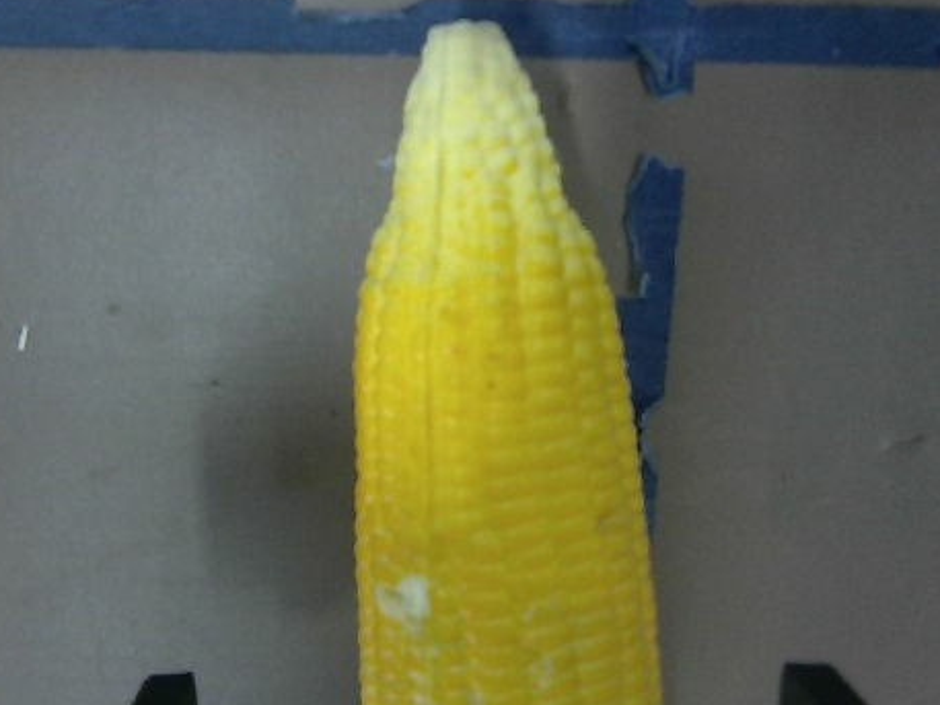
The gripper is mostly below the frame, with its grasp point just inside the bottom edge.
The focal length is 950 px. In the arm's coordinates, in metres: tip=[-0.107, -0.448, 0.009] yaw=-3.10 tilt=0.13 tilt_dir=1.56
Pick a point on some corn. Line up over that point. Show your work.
Corn: at (504, 578)
Spot straight below the gripper: (480, 692)
Offset right in the image ≈ 0.000 m
Offset up in the image ≈ 0.035 m
Image right, in the arm's axes = (cos(yaw), sin(yaw)) = (cos(-3.10), sin(-3.10)) = (-0.999, -0.042)
Image up, in the arm's axes = (-sin(yaw), cos(yaw)) = (0.042, -0.999)
Move = offset right × image right + offset up × image up = 0.000 × (-0.999, -0.042) + 0.035 × (0.042, -0.999) = (0.001, -0.035) m
Target = tip + move = (-0.107, -0.448) + (0.001, -0.035) = (-0.106, -0.483) m
Length of the move = √(0.001² + (-0.035)²) = 0.035 m
Lined up before moving (within 0.02 m)? 0.035 ≥ 0.02, so no
